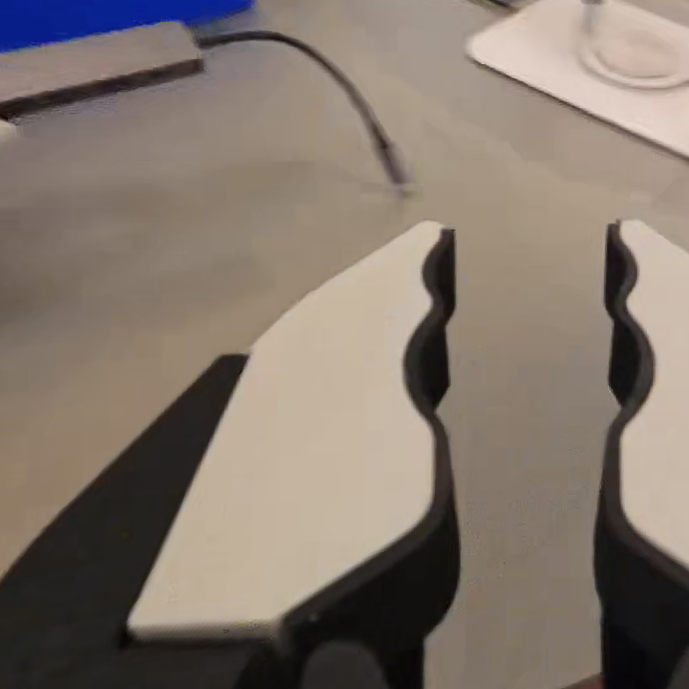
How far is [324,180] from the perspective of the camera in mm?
431

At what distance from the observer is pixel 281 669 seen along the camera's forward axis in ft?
0.228

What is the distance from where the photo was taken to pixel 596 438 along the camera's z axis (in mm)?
299

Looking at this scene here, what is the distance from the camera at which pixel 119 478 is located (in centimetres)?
8.6

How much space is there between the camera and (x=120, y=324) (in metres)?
0.375

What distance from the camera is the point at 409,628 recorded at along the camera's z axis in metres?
0.077
